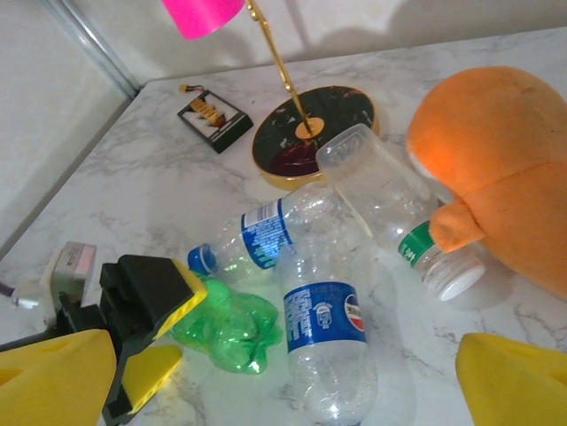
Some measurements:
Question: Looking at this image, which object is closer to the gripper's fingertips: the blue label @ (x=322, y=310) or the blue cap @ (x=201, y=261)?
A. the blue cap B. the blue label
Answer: B. the blue label

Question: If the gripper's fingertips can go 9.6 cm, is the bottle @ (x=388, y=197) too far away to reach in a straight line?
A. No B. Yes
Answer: B. Yes

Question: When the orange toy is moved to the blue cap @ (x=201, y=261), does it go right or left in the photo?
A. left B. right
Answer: A. left

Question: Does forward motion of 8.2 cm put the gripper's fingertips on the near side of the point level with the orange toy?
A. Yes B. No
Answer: A. Yes

